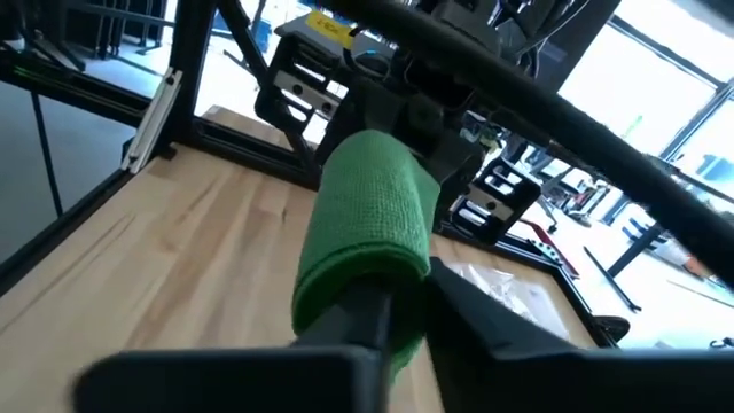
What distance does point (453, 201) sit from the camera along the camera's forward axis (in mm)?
240

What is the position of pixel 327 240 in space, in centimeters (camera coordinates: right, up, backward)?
(-1.2, -0.8, -9.4)

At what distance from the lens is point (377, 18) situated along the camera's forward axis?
72mm

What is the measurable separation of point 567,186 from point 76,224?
375.5 centimetres

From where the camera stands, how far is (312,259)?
0.297 ft

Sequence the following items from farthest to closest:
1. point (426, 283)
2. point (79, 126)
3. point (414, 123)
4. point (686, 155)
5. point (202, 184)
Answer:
1. point (686, 155)
2. point (79, 126)
3. point (202, 184)
4. point (414, 123)
5. point (426, 283)

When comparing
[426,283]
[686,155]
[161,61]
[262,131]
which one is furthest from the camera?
[686,155]

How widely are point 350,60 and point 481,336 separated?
0.594 feet

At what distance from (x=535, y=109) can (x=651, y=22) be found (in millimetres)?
4119

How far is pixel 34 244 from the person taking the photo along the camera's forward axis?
0.326 metres

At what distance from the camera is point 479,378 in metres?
0.062

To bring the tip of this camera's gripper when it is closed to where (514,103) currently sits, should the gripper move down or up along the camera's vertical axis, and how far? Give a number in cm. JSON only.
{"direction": "up", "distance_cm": 3.9}

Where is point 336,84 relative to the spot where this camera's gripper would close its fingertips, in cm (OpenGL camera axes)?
(-3.2, 9.0, -10.6)

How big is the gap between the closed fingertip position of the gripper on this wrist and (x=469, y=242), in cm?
60.3

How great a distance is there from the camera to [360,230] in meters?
0.092

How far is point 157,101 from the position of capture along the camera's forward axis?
480 mm

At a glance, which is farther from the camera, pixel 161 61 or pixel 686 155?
pixel 686 155

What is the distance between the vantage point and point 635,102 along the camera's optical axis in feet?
11.255

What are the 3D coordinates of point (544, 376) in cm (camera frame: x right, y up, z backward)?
(2.0, -2.0, -4.3)

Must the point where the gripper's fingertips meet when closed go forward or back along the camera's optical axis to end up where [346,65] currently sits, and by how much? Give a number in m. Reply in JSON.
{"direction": "forward", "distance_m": 0.098}

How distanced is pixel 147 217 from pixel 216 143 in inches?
7.38

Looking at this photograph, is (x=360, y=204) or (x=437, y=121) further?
(x=437, y=121)

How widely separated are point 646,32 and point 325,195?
4119 millimetres

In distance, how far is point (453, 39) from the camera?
0.239 ft

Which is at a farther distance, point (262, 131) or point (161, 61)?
point (161, 61)

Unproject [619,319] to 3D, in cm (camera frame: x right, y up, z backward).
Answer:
(41.8, -19.0, -62.7)
